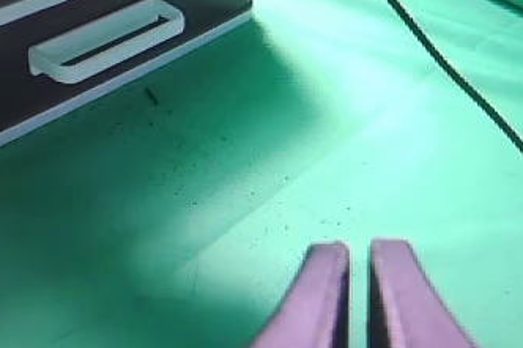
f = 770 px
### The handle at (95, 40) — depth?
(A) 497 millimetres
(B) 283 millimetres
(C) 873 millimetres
(A) 497 millimetres

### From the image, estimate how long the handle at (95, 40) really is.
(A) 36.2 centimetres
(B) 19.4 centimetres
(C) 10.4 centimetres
(C) 10.4 centimetres

